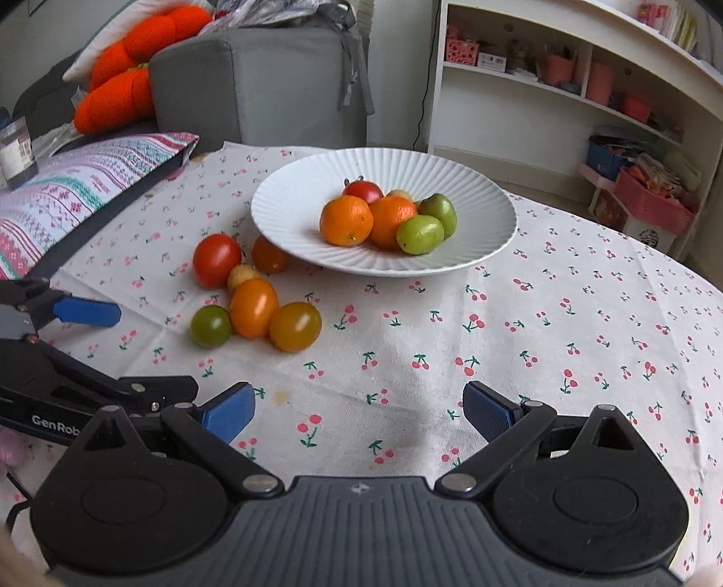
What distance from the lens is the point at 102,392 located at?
0.112 metres

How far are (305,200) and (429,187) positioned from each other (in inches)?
4.75

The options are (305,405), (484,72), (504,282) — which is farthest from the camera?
(484,72)

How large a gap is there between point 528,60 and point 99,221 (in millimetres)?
1244

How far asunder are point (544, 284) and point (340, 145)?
790mm

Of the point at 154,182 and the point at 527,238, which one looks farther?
the point at 154,182

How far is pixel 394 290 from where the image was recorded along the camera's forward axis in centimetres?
23.7

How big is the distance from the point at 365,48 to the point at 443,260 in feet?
3.420

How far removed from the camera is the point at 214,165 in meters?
0.408

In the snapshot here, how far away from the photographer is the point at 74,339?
19.8cm

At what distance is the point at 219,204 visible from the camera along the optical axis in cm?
33.6

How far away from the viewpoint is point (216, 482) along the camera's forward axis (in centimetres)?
5.3

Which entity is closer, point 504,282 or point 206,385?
point 206,385

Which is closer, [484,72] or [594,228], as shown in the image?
[594,228]

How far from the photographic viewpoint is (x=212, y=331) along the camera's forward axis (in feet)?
0.622

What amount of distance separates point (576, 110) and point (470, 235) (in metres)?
1.231

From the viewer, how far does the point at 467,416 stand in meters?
0.124

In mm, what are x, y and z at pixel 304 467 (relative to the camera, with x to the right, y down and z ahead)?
(-26, 78, 150)

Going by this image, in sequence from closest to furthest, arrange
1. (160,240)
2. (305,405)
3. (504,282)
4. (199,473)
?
(199,473), (305,405), (504,282), (160,240)

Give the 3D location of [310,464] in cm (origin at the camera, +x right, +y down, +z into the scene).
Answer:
(-2.4, 7.7, 15.1)

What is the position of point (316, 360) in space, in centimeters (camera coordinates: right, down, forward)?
(-2.5, 3.1, 19.6)

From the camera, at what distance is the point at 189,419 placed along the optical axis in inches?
3.09

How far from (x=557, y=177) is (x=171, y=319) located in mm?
1428
